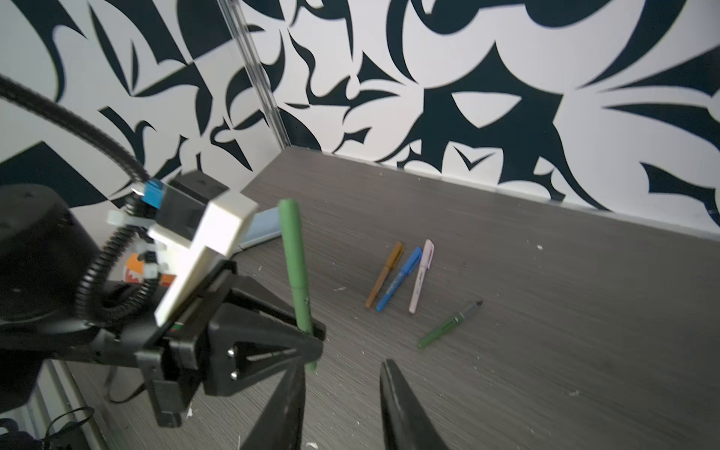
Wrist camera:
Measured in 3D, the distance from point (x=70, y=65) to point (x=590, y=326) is 92.5 centimeters.
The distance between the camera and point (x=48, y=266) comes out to 13.2 centimeters.
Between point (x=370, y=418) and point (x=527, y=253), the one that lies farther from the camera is point (x=527, y=253).
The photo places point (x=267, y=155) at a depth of 83.3 centimeters.
